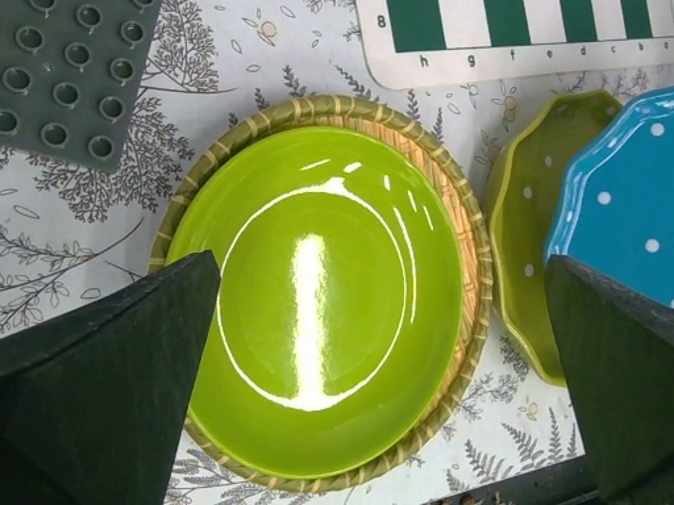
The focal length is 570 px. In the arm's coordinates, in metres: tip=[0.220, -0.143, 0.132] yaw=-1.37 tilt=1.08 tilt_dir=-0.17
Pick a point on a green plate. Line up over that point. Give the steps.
Green plate: pixel (317, 216)
Going straight down, the gripper lands at: (236, 259)
Error right in the image ~ 0.039 m
Error up in the image ~ 0.019 m
Image right, in the arm's axes = (cos(yaw), sin(yaw)) = (cos(-1.37), sin(-1.37)) = (0.199, -0.980)
Image up, in the arm's axes = (-sin(yaw), cos(yaw)) = (0.980, 0.199)
Move = error right * image right + error up * image up = 0.039 * (0.199, -0.980) + 0.019 * (0.980, 0.199) = (0.026, -0.034) m
Target = tip + move = (0.220, -0.143) + (0.026, -0.034) = (0.246, -0.177) m
Distance to move = sqrt(0.026**2 + (-0.034)**2) = 0.043 m
Lined up to begin with (within 0.02 m)? 0.043 >= 0.02, so no
